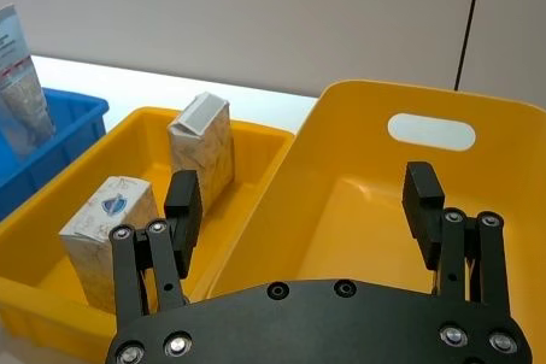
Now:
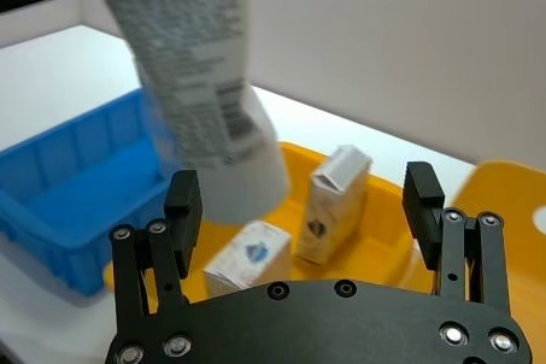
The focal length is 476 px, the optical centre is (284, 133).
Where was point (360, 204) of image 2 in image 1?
[229, 150]
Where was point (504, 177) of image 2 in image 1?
[353, 96]
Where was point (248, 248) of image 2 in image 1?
[105, 203]
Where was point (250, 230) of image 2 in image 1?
[106, 187]
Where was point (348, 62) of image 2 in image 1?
[202, 23]
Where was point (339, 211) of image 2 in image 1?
[203, 157]
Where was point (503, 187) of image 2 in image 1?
[354, 105]
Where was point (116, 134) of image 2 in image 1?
out of view
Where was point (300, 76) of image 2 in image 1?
[159, 47]
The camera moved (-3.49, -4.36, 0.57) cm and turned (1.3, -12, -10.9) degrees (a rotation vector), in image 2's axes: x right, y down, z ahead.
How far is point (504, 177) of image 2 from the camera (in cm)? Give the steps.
Match in image 1: (353, 96)
Lens distortion: small
With the camera's turn undone = (353, 96) rotated by (-1.3, 12, 10.9) degrees = (464, 129)
Shift in y = 129 - 177 = -48 px
Pixels from centre = 129 - 133 = -4 px
Depth = (focal length * move down - pixels from centre * move ahead) / shift = (476 * (-4.36) - (-4) * 0.57) / (-48) = (-2075.36 - (-2.28)) / (-48) = -2073.08 / (-48) = 43.2 cm
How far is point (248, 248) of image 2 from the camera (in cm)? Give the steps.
Match in image 1: (105, 203)
Lens distortion: small
With the camera's turn undone = (105, 203) rotated by (-1.3, 12, 10.9) degrees = (201, 186)
Shift in y = 186 - 248 = -62 px
Pixels from centre = 186 - 133 = 53 px
Depth = (focal length * move down - pixels from centre * move ahead) / shift = (476 * (-4.36) - 53 * 0.57) / (-62) = (-2075.36 - 30.21) / (-62) = -2105.57 / (-62) = 34.0 cm
